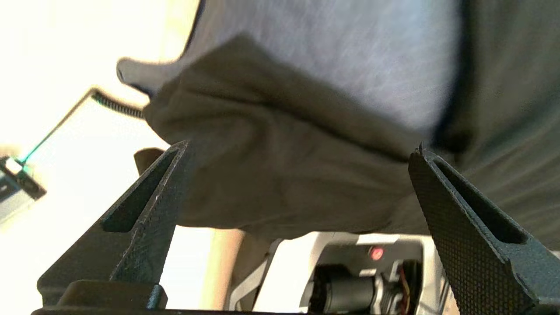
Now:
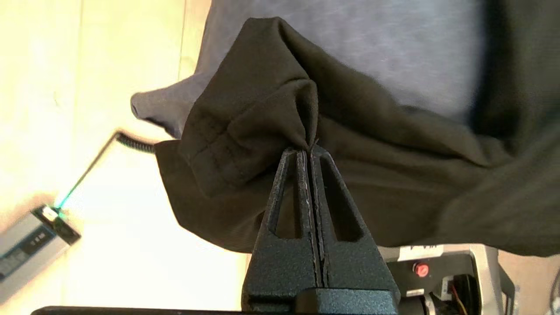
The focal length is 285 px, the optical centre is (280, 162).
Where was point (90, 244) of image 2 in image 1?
[53, 200]
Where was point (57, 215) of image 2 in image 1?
[21, 168]
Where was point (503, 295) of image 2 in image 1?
[442, 279]
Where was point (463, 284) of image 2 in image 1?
[410, 268]
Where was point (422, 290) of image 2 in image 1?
[375, 271]
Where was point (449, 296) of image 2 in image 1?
[396, 277]
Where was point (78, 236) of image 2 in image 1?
[44, 192]
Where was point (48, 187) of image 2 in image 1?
[14, 140]
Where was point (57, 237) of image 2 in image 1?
[20, 191]
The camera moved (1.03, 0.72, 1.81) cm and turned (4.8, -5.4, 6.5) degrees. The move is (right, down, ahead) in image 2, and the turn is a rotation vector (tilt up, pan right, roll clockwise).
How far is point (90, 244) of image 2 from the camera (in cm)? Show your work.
Same point in image 1: (53, 200)
Lens distortion: small
Corrected for the turn = (53, 200) rotated by (-4.8, 5.4, -6.5) degrees = (97, 244)
Disparity in x = 97 - 90 = 7 px, too small to triangulate
Depth by eye ≈ 66.8 cm
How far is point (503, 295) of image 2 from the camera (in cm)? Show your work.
Same point in image 1: (442, 279)
Lens distortion: small
Corrected for the turn = (442, 279) rotated by (-4.8, 5.4, -6.5) degrees = (502, 294)
Disparity in x = 502 - 503 = -1 px, too small to triangulate
Depth by eye ≈ 65.1 cm
